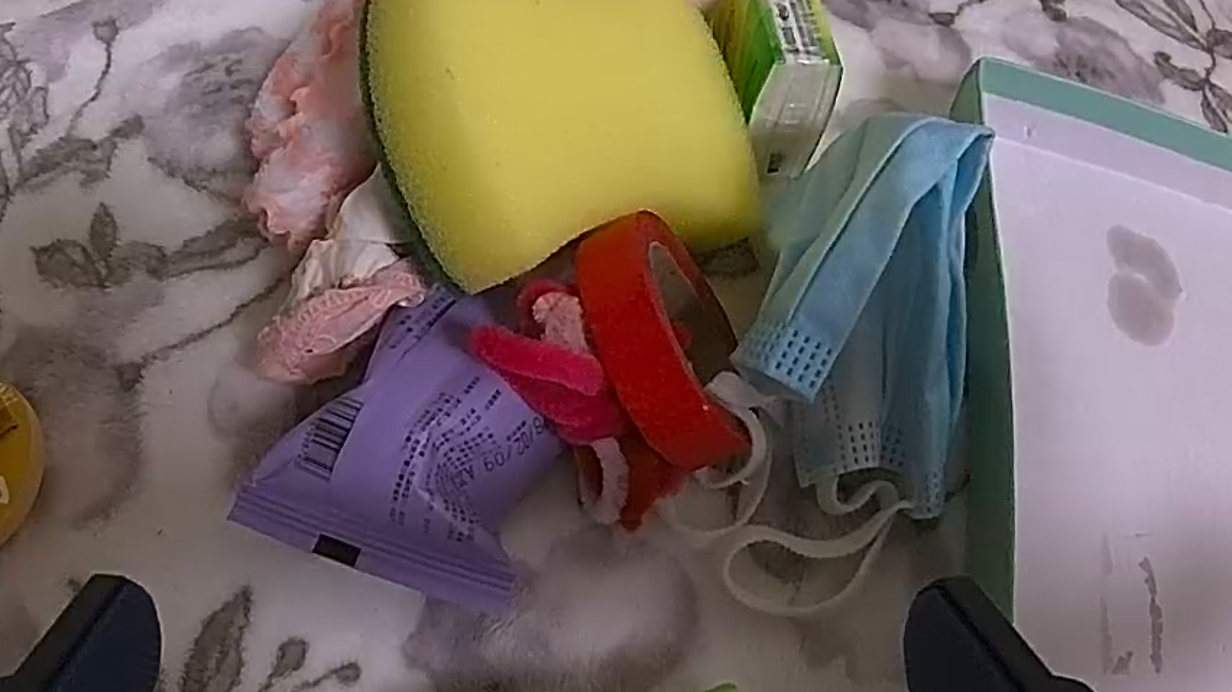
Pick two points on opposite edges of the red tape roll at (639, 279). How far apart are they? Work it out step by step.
Real size ~ 5.6 cm
Opposite edges: (610, 224), (721, 462)
Apparent size = sqrt((721 - 610)**2 + (462 - 224)**2) = 263 px
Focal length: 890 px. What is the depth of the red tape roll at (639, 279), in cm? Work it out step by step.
Distance = focal length * real size / apparent size = 890 * 5.6 / 263 = 19.0 cm
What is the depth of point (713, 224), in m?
0.21
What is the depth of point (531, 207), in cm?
17.2
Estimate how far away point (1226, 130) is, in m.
0.27
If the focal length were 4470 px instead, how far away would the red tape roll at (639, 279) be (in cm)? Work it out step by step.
Distance = focal length * real size / apparent size = 4470 * 5.6 / 263 = 95.2 cm
